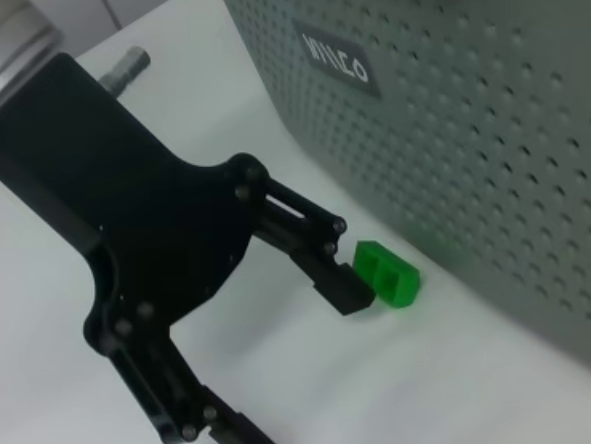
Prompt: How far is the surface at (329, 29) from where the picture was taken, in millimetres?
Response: ~333 millimetres

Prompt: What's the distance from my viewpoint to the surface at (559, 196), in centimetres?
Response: ~27.2 centimetres

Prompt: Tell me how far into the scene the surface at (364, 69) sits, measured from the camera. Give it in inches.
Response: ~12.9 inches

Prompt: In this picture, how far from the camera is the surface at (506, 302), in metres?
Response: ~0.355 metres

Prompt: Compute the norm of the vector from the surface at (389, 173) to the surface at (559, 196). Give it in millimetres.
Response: ~105 millimetres

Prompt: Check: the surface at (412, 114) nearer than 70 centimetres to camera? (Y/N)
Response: Y

